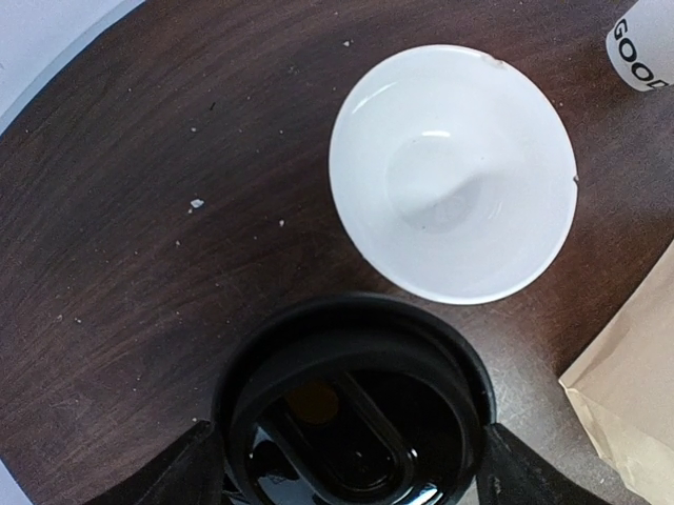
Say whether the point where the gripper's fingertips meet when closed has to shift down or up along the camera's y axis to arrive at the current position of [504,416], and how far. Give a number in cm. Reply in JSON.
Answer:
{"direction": "down", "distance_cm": 5.3}

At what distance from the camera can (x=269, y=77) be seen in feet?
0.648

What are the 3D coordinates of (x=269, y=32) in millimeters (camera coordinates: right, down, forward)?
(-51, -152, 196)

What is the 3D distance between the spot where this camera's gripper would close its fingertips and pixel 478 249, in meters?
0.118

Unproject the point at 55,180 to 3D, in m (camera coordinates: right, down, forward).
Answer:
(-0.215, -0.061, 0.196)

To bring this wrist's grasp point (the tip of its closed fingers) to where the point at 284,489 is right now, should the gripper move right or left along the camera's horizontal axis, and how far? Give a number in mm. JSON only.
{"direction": "left", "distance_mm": 19}

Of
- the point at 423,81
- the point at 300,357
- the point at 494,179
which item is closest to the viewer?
the point at 300,357

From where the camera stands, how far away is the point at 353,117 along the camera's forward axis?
0.141m

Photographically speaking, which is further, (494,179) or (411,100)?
(494,179)

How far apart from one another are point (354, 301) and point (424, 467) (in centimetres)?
5.4

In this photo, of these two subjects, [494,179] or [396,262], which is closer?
[396,262]

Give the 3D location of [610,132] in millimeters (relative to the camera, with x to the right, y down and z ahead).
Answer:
(200, -100, 205)

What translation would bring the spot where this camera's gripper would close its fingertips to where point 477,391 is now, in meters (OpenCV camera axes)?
(0.040, -0.013, 0.008)

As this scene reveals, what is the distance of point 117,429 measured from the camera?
0.207 m

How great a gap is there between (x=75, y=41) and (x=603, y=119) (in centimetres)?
42.4

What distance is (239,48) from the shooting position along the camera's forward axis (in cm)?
19.6

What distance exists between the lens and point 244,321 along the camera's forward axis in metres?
0.205

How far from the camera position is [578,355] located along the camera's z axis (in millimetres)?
213

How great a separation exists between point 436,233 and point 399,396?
118 millimetres

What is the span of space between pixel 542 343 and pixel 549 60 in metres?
0.204

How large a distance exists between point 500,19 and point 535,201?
153 mm

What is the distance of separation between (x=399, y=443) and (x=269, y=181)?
0.160m

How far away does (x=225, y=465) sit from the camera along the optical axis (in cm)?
8.9

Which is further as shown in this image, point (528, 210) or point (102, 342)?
point (102, 342)

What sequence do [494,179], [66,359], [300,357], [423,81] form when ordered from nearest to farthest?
[300,357] < [423,81] < [494,179] < [66,359]

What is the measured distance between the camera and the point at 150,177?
0.199m

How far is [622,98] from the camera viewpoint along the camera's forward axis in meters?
0.204
